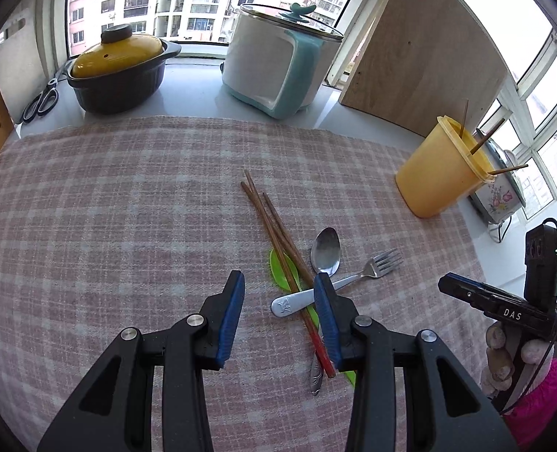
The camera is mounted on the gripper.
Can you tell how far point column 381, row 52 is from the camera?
31.5cm, roughly.
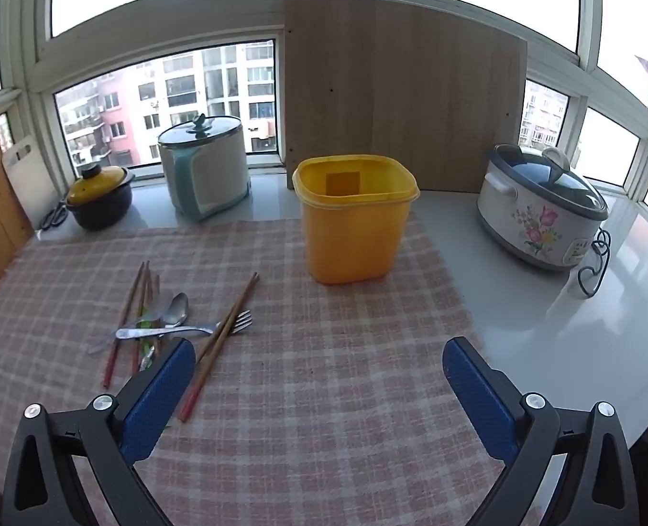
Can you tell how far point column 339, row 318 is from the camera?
36.1cm, roughly.
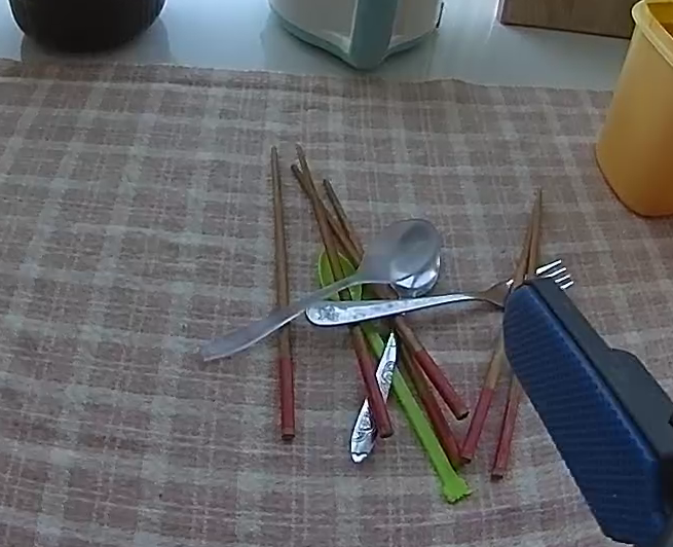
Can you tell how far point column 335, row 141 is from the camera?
47.5cm, roughly.
